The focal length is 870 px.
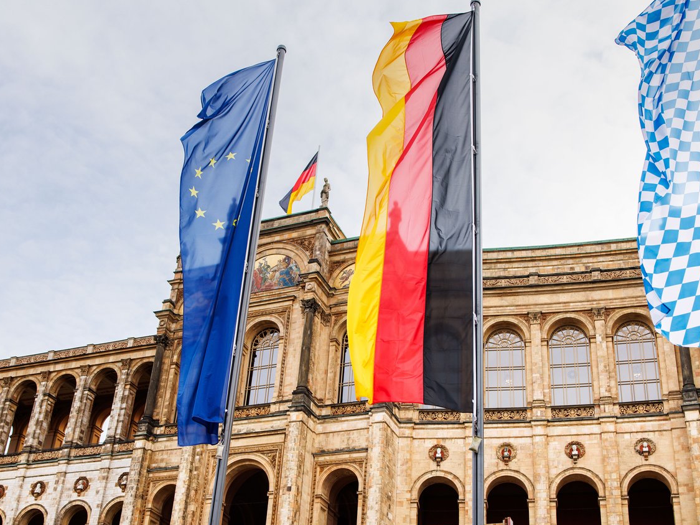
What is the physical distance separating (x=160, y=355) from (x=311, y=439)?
31.2 ft

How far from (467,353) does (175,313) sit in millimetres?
28115

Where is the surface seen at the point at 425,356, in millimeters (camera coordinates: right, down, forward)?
(1191, 1469, 13582)

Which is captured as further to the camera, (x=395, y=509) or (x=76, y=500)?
(x=76, y=500)

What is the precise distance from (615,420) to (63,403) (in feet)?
104

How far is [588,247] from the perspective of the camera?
3502 centimetres

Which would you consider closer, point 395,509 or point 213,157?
point 213,157

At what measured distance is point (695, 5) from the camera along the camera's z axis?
14894mm

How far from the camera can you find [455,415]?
3293 cm

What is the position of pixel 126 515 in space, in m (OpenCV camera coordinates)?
(-9.03, 10.23, 35.08)

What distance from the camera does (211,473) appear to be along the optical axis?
33894 millimetres

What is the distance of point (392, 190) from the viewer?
15.1 metres

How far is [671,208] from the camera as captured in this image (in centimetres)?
1388

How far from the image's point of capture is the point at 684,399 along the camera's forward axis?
2965 cm

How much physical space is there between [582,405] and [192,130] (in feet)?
66.4

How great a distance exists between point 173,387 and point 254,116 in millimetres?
23085

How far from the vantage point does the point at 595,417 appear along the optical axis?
31.6 m

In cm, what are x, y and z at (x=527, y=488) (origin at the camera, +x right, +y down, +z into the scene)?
(646, 821, 3134)

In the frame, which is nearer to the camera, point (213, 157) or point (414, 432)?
point (213, 157)

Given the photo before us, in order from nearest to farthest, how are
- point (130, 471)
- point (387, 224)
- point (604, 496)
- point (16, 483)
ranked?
point (387, 224), point (604, 496), point (130, 471), point (16, 483)

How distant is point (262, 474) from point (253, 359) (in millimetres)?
4833

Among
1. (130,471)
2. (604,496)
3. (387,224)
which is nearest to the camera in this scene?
(387,224)

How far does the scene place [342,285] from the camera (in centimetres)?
3653
